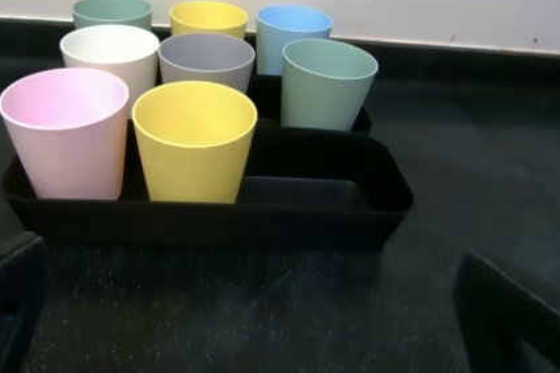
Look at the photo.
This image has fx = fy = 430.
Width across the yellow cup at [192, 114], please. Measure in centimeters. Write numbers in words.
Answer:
seven centimetres
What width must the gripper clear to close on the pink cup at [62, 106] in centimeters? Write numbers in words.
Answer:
seven centimetres
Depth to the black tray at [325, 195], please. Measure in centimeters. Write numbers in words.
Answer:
thirty-five centimetres
